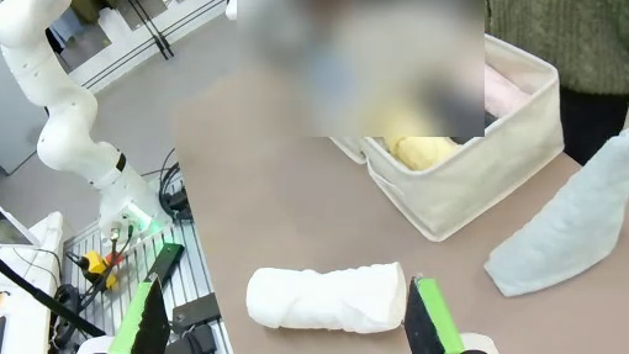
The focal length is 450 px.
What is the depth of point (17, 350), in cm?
95.4
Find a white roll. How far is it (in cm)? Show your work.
Pixel: (326, 296)
Edge pixels: (325, 273), (327, 329)
Size in the image = √((327 − 325)² + (329 − 273)²) = 56 px
Actual size ≈ 7.4 cm
Distance from the camera = focal length × actual size / size in the image = 450 × 7.4 / 56 = 59.5 cm
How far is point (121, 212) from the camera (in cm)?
112.8
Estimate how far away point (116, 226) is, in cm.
113.7
